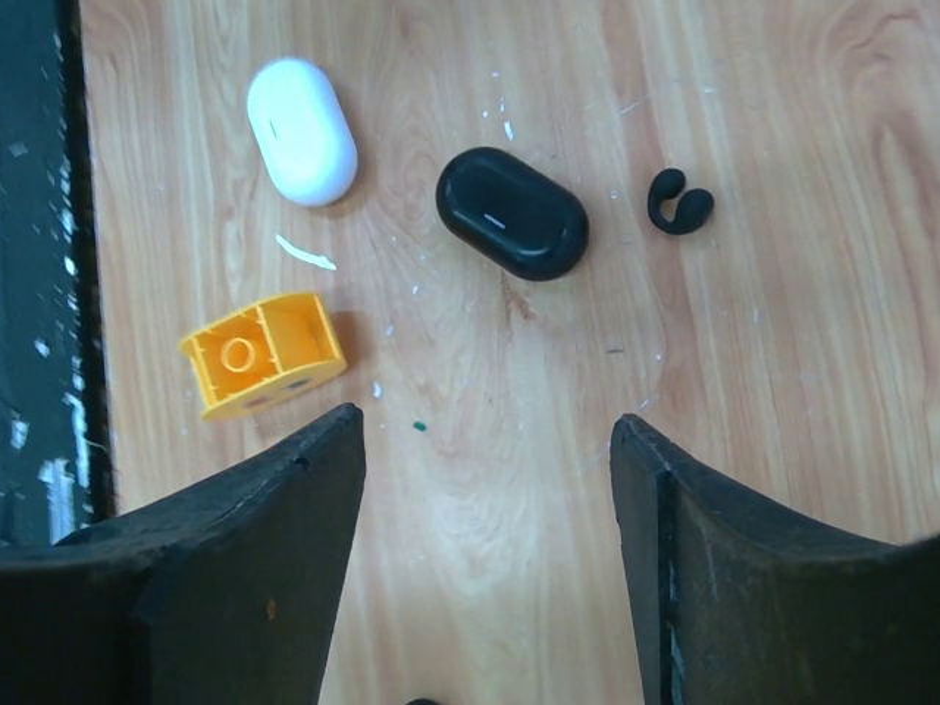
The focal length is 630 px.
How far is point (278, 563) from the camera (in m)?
0.09
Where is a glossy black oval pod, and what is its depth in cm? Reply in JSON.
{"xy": [510, 212], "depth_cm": 24.4}
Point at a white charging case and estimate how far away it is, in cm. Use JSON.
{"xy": [307, 146], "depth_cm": 26.4}
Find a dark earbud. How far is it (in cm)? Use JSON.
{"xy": [696, 204], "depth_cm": 24.1}
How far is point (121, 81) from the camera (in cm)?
31.4
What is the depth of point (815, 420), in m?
0.24
